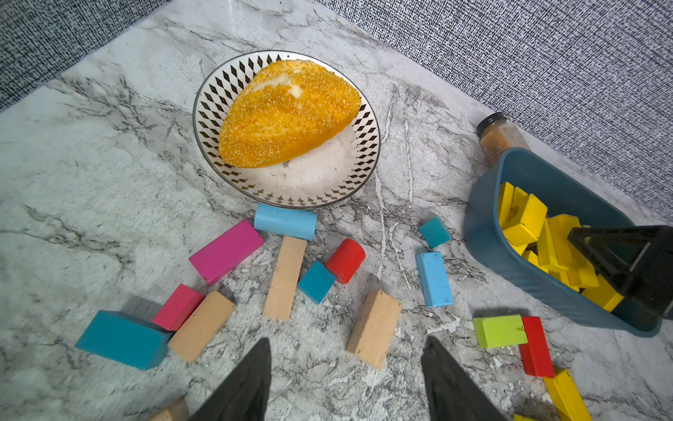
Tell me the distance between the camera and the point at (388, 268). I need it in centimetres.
27.3 cm
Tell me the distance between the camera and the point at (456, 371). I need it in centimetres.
7.3 cm
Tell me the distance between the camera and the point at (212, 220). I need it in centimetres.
24.0 cm
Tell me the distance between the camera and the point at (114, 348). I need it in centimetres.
16.8 cm
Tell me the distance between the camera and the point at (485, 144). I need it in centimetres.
37.9 cm
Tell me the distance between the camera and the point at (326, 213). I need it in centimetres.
27.7 cm
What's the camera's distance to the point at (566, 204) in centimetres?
34.3 cm
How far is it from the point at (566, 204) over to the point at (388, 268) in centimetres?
29.1 cm
